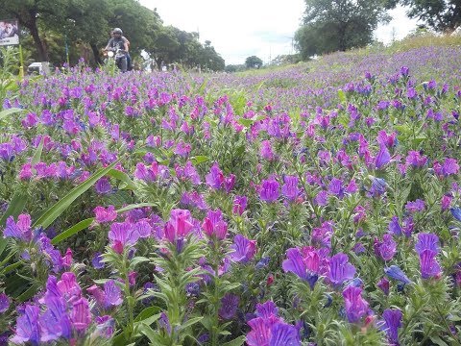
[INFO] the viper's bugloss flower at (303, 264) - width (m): 0.021
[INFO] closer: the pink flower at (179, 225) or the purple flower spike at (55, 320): purple flower spike
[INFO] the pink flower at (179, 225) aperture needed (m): 0.016
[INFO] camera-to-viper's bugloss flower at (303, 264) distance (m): 0.463
